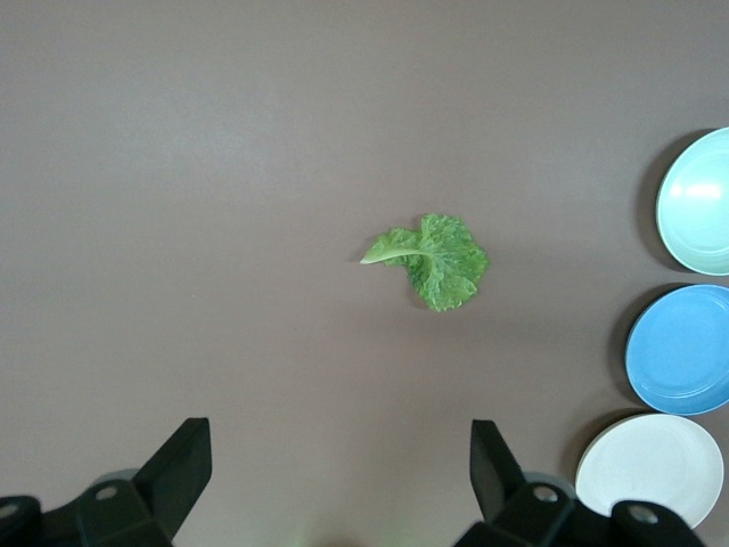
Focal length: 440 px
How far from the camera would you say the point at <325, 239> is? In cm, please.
60.6
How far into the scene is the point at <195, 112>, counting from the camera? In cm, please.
56.8
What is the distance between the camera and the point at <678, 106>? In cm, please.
58.6
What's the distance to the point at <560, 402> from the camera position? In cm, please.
66.5
